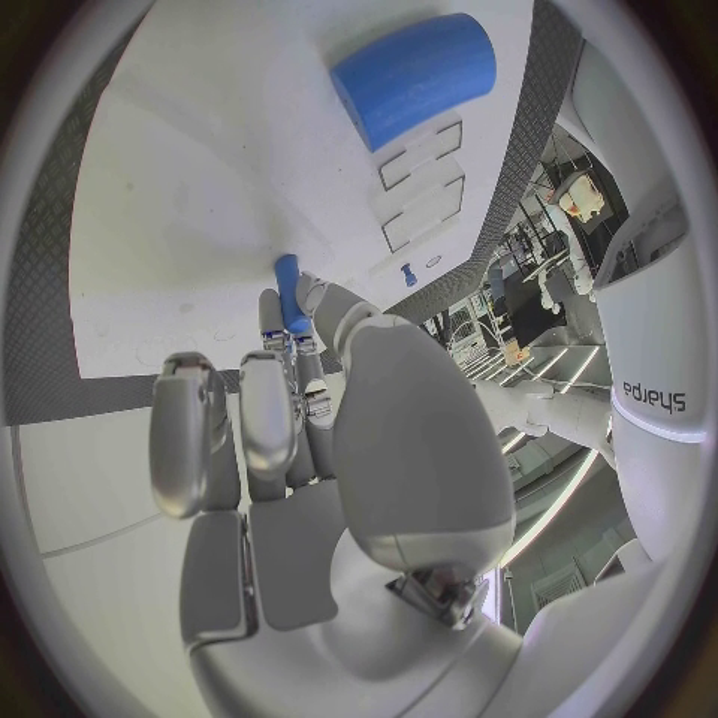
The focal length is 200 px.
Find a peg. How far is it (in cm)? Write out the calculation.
Position in the image: (287, 292)
Edge pixels: (283, 256), (300, 335)
Size in pixels = √((300 - 283)² + (335 - 256)²) = 81 px
Real size ≈ 4.9 cm
Distance from the camera = focal length · real size / size in pixels = 200 · 4.9 / 81 = 12.1 cm
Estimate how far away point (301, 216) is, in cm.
11.4
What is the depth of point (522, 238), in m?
1.578
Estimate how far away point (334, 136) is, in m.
0.077
